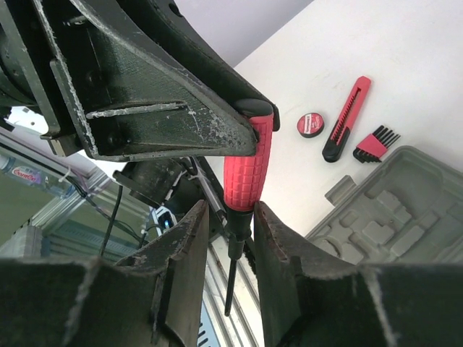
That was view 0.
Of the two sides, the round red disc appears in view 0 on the right.
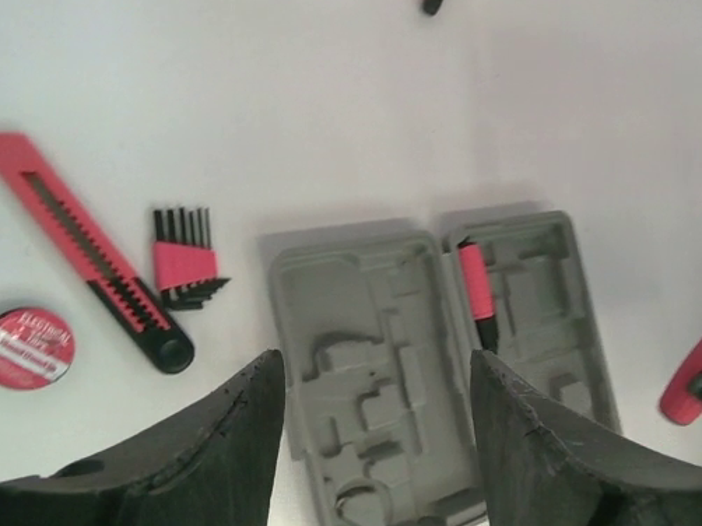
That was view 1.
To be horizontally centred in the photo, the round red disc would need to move right.
